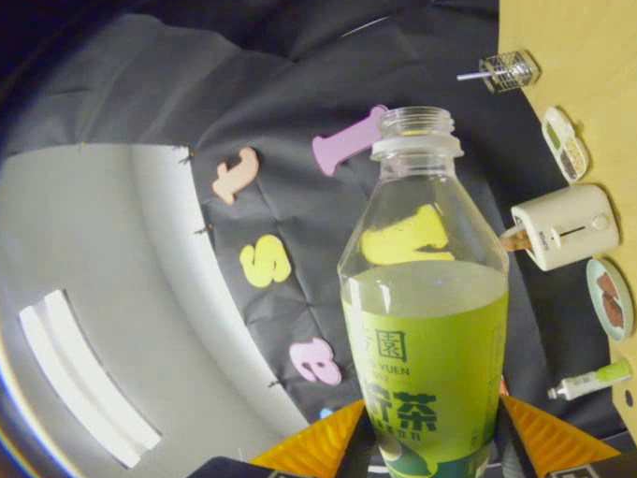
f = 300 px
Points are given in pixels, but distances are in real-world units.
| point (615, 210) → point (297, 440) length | 0.653 metres |
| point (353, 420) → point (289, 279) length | 0.973 metres |
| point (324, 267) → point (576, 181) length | 0.783 metres |
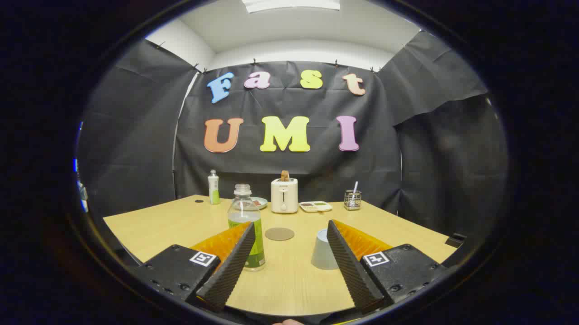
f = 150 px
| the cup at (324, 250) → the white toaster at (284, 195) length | 0.430 metres |
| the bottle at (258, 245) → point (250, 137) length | 0.856 metres |
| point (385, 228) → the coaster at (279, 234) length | 0.369 metres |
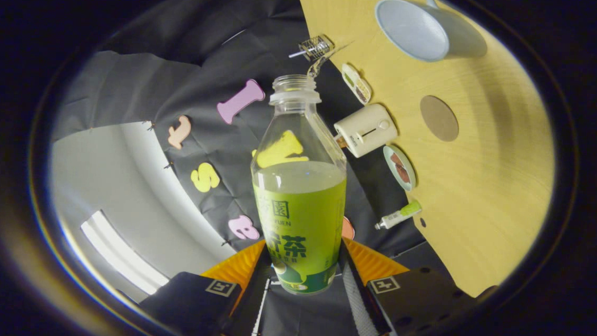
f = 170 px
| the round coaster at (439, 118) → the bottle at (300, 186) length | 0.389 metres |
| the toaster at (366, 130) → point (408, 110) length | 0.161 metres |
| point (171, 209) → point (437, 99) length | 1.779 metres |
